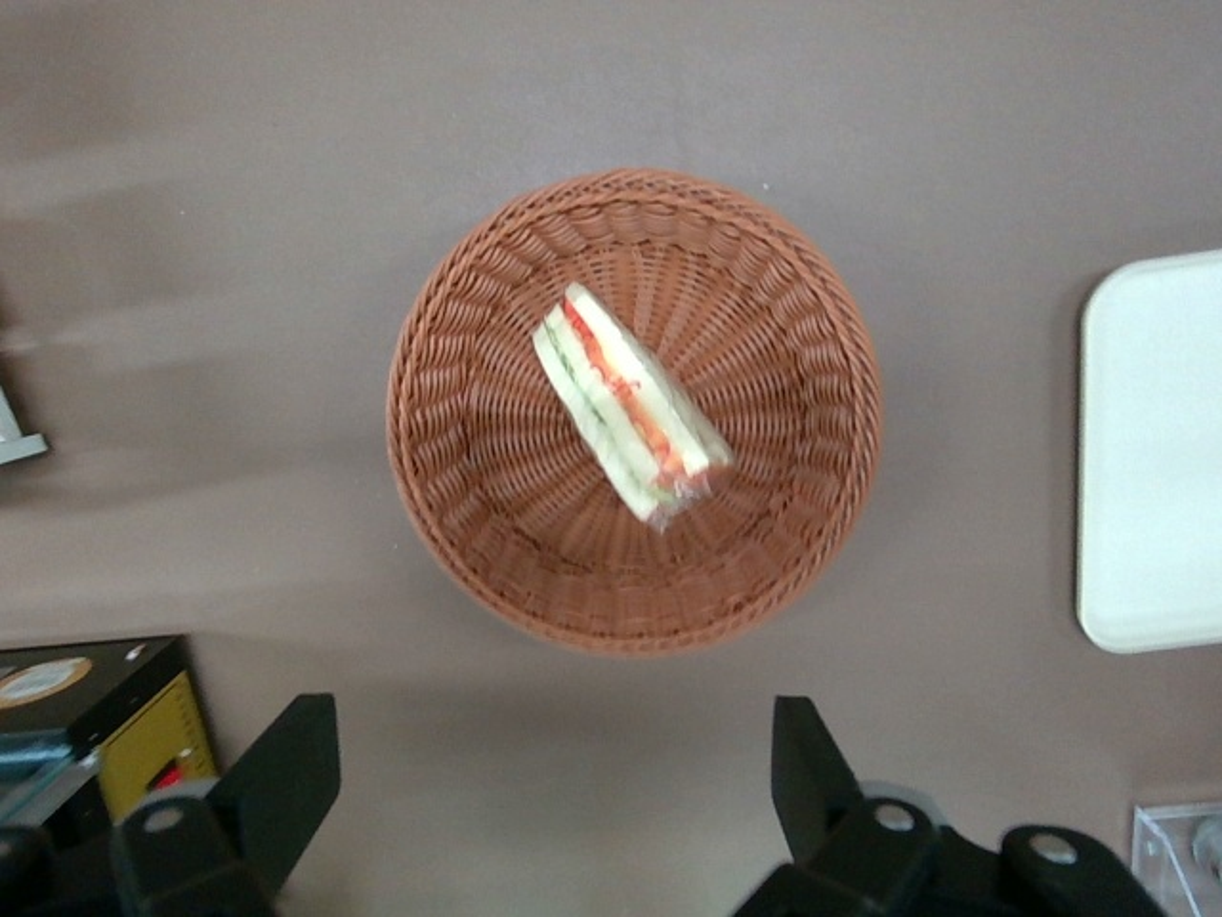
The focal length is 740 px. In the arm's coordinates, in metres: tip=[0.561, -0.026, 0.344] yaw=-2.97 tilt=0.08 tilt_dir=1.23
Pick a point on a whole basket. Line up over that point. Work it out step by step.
Whole basket: at (749, 316)
Where the gripper would land: (607, 466)
Error right in the picture ≈ 0.086 m
Error up in the picture ≈ 0.072 m
Picture right, in the arm's axes = (cos(yaw), sin(yaw)) = (cos(-2.97), sin(-2.97)) = (-0.985, -0.171)
Picture up, in the arm's axes = (-sin(yaw), cos(yaw)) = (0.171, -0.985)
Move = error right * picture right + error up * picture up = 0.086 * (-0.985, -0.171) + 0.072 * (0.171, -0.985) = (-0.072, -0.086) m
New position = tip + move = (0.561, -0.026) + (-0.072, -0.086) = (0.489, -0.112) m
Length of the move = sqrt((-0.072)^2 + (-0.086)^2) = 0.112 m
Lined up already (within 0.02 m)? 0.112 >= 0.02, so no
